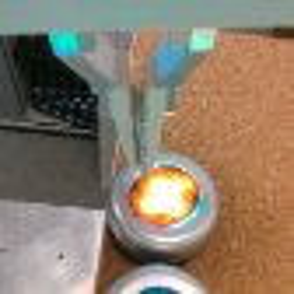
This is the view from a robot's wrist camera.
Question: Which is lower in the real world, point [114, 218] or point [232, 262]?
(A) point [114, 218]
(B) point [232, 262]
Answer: B

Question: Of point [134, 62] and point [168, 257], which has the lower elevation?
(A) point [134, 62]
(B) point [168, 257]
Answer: A

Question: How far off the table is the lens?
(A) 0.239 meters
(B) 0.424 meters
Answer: A

